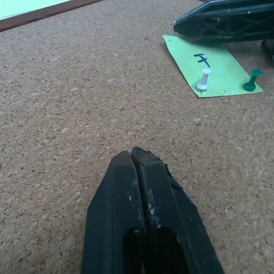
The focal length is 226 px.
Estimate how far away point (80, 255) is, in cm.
8.5
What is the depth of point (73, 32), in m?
0.199
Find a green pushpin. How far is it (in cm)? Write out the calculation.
Pixel: (252, 80)
Edge pixels: (247, 90), (257, 69)
Span in pixels = √((257 - 247)² + (90 - 69)²) = 23 px
Real span ≈ 1.4 cm
Distance from the camera = focal length × real span / span in pixels = 226 × 1.4 / 23 = 13.8 cm
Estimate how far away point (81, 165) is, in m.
0.107
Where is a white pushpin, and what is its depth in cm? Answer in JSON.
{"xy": [204, 79], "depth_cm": 14.4}
